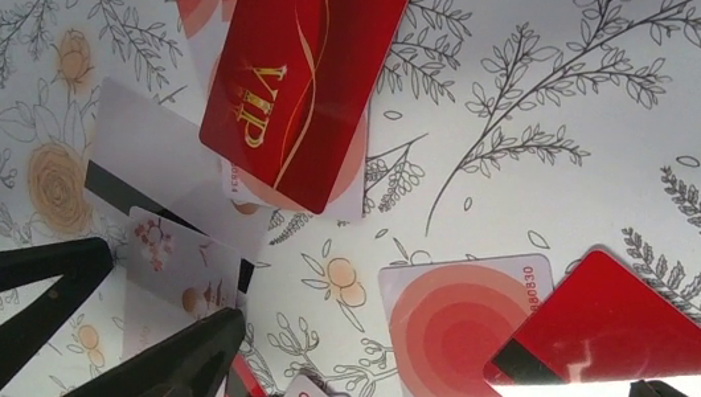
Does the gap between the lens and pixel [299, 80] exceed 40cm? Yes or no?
No
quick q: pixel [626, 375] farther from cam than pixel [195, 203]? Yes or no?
No
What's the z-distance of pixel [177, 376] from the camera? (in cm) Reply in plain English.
The z-distance from the camera to pixel [177, 376] is 18.0cm.
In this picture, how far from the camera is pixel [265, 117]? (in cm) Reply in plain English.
In camera coordinates, pixel [265, 117] has a depth of 18.6cm.
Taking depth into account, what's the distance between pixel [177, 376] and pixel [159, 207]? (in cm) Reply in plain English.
The distance from pixel [177, 376] to pixel [159, 207] is 6.8cm.
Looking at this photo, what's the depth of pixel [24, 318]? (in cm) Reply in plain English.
Measured from the camera, pixel [24, 318] is 21.8cm away.
